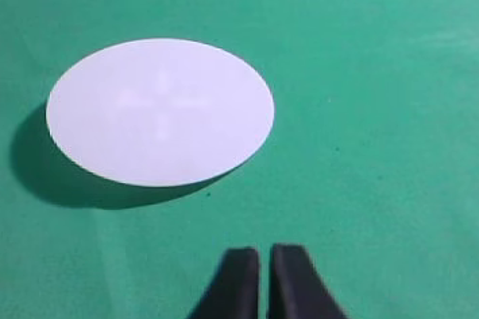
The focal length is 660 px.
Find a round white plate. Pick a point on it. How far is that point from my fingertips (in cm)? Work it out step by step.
Where the fingertips would meet: at (267, 297), depth ≈ 12.0 cm
Round white plate: at (157, 112), depth ≈ 35.0 cm
Ahead = object depth - fingertip depth = 35.0 - 12.0 = 23.0 cm
Right of the fingertips ≈ -5.4 cm
Down from the fingertips ≈ -3.7 cm
Total distance = √(ahead² + right² + down²) = √(23.0² + (-5.4)² + (-3.7)²) = 23.9 cm
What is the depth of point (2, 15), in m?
0.455
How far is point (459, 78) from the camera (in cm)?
36.4
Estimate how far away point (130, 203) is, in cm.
31.0
